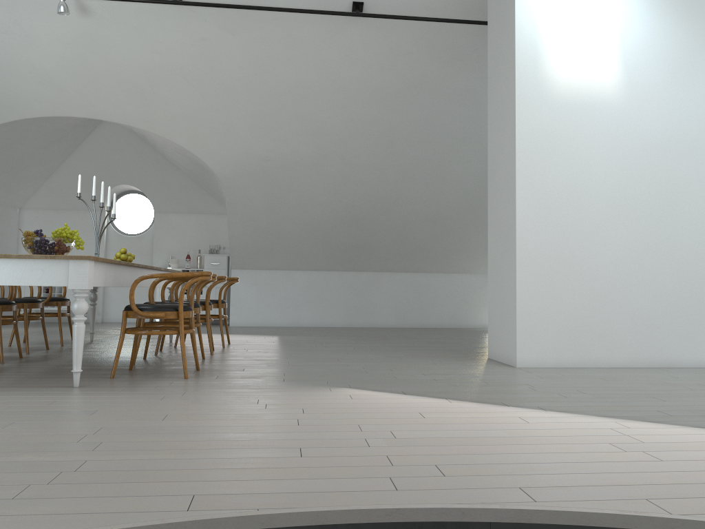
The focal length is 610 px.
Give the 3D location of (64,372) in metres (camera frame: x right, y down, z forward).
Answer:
(-2.03, 0.89, 4.31)

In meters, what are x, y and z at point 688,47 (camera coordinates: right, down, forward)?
(2.95, -1.75, 5.37)

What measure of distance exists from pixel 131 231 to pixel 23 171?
36.8m

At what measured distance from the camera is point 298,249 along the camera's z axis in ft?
31.2

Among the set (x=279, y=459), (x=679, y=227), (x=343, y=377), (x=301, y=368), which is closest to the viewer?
(x=279, y=459)

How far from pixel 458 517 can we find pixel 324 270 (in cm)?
826

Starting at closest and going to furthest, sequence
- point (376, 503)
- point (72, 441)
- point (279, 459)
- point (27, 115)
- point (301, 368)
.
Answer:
1. point (376, 503)
2. point (279, 459)
3. point (72, 441)
4. point (301, 368)
5. point (27, 115)

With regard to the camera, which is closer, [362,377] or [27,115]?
[362,377]

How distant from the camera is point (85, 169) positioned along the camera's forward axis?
31.9ft

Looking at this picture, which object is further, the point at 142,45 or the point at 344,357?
the point at 142,45

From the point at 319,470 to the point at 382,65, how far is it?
5.78 m

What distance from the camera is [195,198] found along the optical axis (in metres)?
10.3

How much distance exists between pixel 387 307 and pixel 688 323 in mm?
5374

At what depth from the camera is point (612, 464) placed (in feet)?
7.25

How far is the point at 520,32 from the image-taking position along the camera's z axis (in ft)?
17.1

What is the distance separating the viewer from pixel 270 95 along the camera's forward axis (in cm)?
732

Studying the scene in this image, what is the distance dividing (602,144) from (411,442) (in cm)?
372

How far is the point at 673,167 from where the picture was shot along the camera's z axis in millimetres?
5279

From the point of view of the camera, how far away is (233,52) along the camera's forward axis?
22.5ft

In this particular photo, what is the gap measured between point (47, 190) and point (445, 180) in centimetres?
644

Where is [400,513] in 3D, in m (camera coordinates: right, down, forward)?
(0.14, 0.76, 1.74)

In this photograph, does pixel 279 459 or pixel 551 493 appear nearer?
pixel 551 493

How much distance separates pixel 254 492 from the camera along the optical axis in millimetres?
1853
